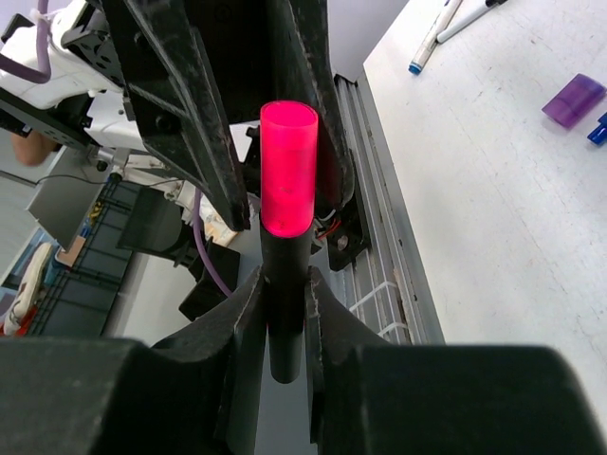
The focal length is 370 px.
the loose purple cap at (573, 99) depth (from camera): 25.1 centimetres
closer: the spot at (381, 252) or the spot at (1, 296): the spot at (381, 252)
the spot at (1, 296) to the loose purple cap at (573, 99) dist: 323.7 centimetres
range delta the spot at (85, 275) minus the spot at (377, 118): 195.8 centimetres
nearest to cam (the spot at (310, 81)|the spot at (433, 228)): the spot at (310, 81)
